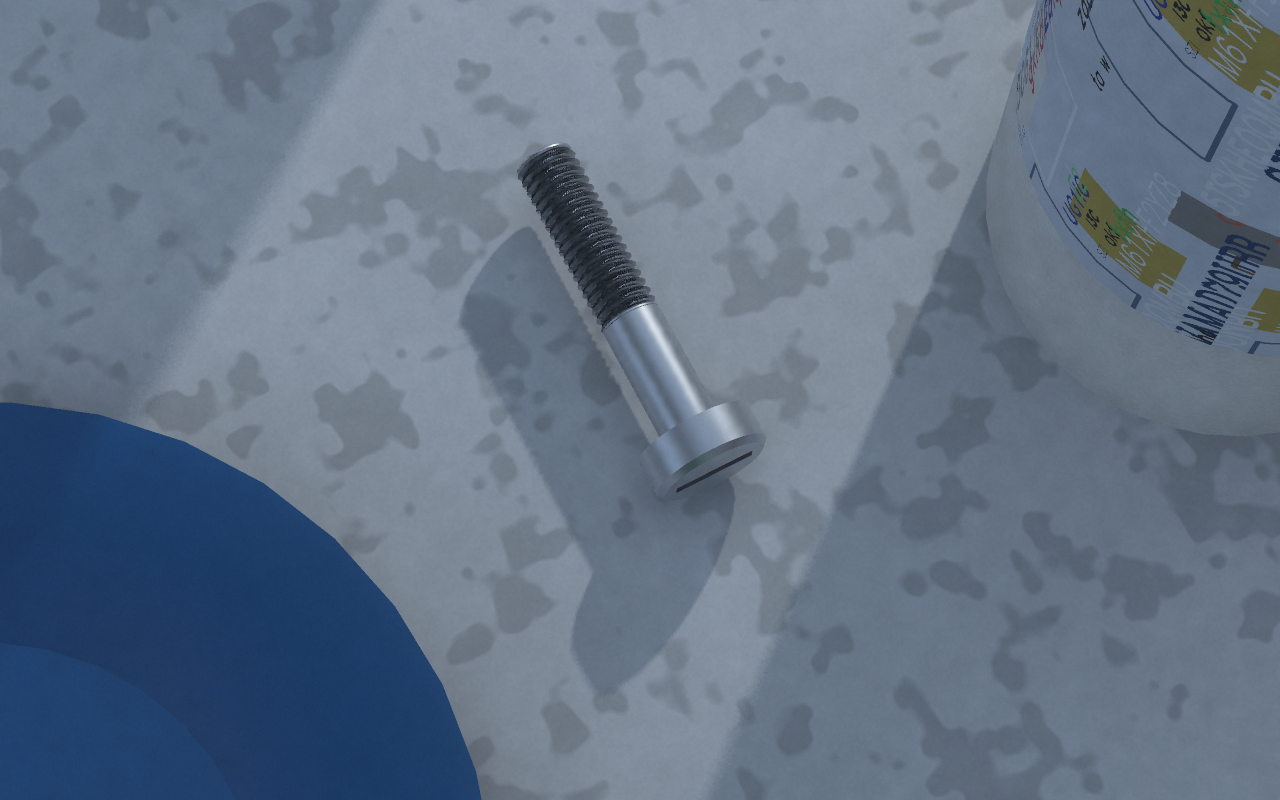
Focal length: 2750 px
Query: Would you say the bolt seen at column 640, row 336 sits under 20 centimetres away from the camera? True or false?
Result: False
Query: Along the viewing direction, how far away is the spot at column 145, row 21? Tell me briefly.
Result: 45.2 centimetres or so.
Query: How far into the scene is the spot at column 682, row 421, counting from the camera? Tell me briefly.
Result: Estimated at 41.6 centimetres.
